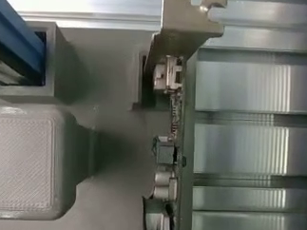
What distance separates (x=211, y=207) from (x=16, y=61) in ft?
0.48

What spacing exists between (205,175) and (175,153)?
0.09 meters

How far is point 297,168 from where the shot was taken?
0.787 ft

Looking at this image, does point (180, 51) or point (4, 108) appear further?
point (180, 51)

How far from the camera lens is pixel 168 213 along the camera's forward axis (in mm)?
155

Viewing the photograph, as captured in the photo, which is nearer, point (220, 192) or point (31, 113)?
point (31, 113)

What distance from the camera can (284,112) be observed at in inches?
9.54

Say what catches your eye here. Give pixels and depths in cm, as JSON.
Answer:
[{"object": "raised grey block", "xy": [12, 161], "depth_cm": 8.8}, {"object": "bracket", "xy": [176, 47], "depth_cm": 13.6}]

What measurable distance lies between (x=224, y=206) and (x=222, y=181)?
1.7 centimetres

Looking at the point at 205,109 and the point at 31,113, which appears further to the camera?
the point at 205,109

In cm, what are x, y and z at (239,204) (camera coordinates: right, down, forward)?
(5.6, 5.8, 23.7)

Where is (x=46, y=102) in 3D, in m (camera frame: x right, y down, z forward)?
(-0.059, -0.007, 0.206)

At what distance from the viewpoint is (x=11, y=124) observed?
89mm

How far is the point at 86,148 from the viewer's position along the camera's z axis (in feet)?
0.70

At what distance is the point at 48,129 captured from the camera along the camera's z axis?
89 millimetres

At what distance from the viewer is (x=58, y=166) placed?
90 millimetres

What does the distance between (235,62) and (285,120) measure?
1.92 inches

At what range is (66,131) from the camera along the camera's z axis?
92mm
